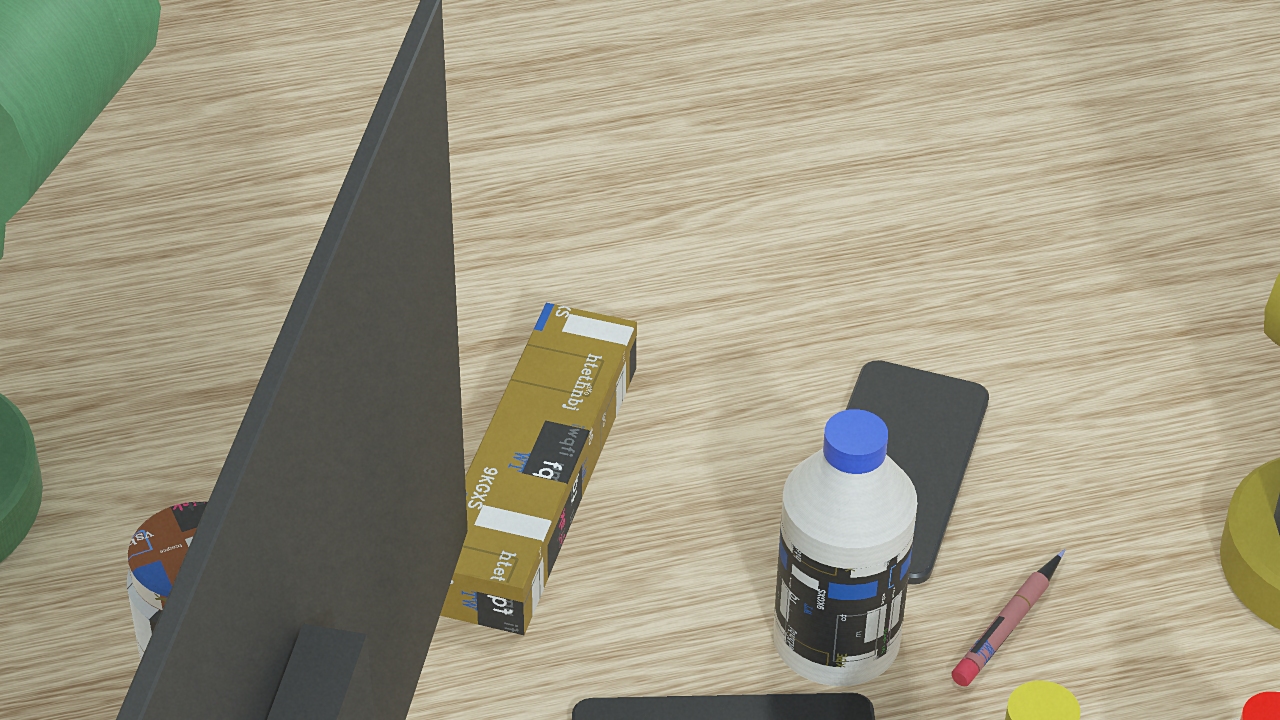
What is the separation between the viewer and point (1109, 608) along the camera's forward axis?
4.648 feet

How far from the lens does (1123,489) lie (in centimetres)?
147.6

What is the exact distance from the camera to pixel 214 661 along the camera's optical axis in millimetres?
932

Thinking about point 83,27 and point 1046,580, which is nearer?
point 83,27

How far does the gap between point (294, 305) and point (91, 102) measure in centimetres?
24.2

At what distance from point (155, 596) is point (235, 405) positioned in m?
0.297

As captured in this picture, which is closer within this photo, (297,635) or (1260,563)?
(297,635)

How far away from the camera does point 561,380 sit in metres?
1.476

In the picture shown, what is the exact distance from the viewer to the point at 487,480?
1424 millimetres

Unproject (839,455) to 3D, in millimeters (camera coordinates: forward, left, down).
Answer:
(1289, -94, 45)

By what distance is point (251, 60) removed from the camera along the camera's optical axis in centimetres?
172.9

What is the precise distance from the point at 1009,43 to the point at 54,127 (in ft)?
2.531

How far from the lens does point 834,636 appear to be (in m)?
1.352

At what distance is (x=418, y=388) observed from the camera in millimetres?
1191

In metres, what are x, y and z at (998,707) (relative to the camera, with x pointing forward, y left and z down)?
(1.370, -0.179, 0.173)

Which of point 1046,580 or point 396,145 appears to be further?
point 1046,580

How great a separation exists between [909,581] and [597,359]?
209 mm
